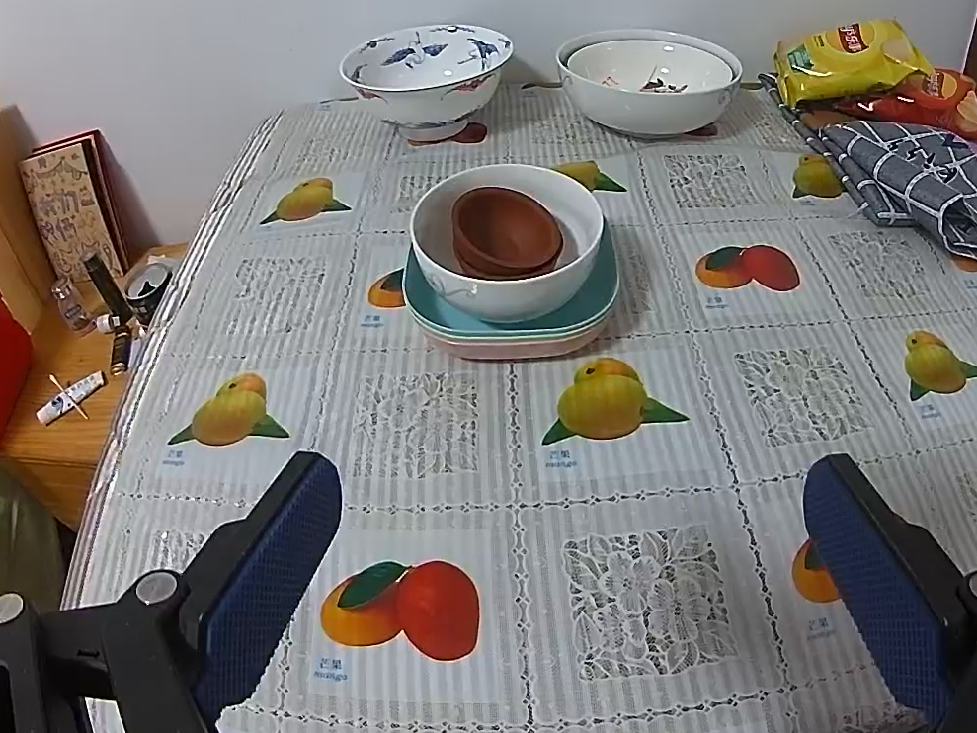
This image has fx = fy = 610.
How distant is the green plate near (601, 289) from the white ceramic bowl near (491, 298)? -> about 76 mm
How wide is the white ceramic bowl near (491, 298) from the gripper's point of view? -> about 119 mm
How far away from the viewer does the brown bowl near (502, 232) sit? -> about 401 mm
